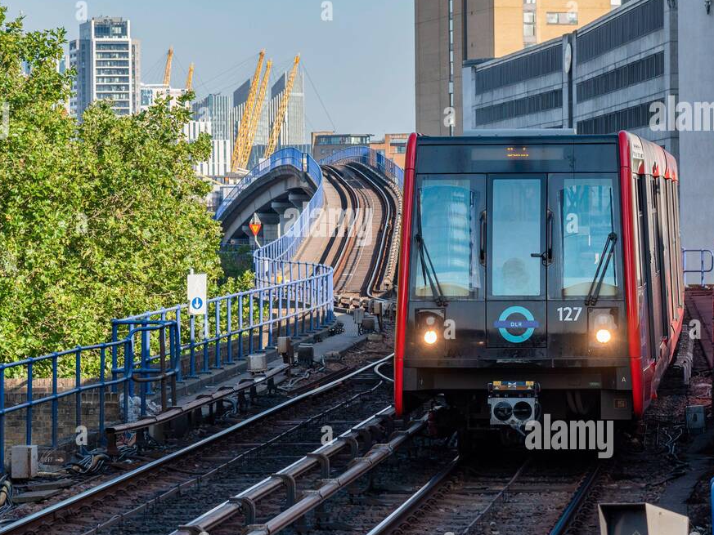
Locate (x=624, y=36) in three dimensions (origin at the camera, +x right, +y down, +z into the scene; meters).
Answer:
(14.19, -12.29, 77.13)

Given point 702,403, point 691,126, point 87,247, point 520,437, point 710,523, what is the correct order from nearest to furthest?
point 710,523, point 520,437, point 702,403, point 87,247, point 691,126

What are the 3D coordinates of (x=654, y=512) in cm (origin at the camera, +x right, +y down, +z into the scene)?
(160, 132, 784)

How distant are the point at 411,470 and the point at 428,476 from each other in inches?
19.6

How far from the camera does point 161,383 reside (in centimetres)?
1810

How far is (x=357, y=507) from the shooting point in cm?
1382

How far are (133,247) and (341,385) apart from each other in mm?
24028

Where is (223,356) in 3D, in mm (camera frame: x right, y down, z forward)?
(-2270, 1518, 24621)

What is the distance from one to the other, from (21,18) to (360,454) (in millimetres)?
38213

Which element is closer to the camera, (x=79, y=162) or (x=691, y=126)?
(x=79, y=162)

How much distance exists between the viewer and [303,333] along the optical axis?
31473mm

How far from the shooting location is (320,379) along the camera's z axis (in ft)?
79.3

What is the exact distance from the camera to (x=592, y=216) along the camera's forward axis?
14204 millimetres

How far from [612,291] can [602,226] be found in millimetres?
640

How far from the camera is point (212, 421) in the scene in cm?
1927

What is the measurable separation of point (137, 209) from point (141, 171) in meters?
2.43

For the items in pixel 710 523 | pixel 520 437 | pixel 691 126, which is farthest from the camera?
pixel 691 126

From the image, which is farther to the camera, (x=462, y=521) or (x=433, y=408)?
(x=433, y=408)

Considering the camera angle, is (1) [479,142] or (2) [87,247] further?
(2) [87,247]

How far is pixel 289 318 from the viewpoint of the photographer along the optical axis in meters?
29.7

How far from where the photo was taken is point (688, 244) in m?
69.8

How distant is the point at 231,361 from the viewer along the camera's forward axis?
23.4m

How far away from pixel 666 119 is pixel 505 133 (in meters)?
57.7
